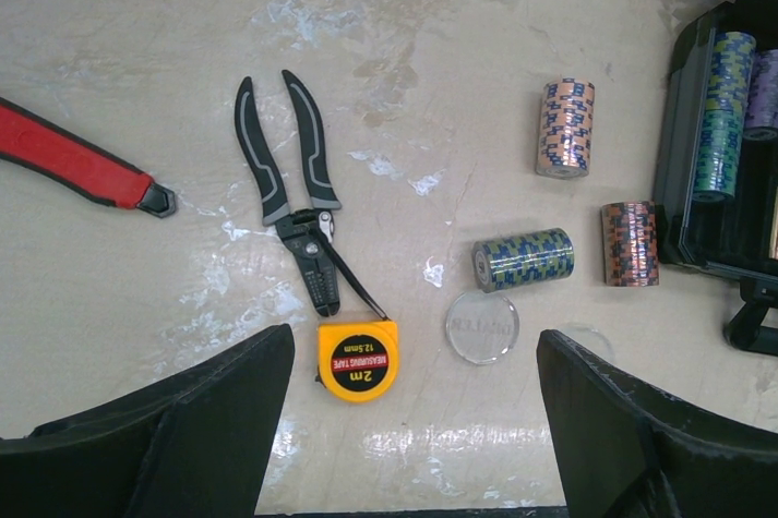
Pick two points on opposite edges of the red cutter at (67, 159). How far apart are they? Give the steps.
Physical span ≈ 3.0 cm
Edges: (58, 181), (77, 137)
Span in pixels = √((77 − 58)² + (181 − 137)²) = 48 px
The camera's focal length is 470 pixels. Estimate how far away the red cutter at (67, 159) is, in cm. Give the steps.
Distance = focal length × physical span ÷ span in pixels = 470 × 3.0 ÷ 48 = 29.4 cm
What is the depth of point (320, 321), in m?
0.343
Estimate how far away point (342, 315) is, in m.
0.346
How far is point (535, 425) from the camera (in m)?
0.381
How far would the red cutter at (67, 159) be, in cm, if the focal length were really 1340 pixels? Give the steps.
Distance = focal length × physical span ÷ span in pixels = 1340 × 3.0 ÷ 48 = 83.8 cm
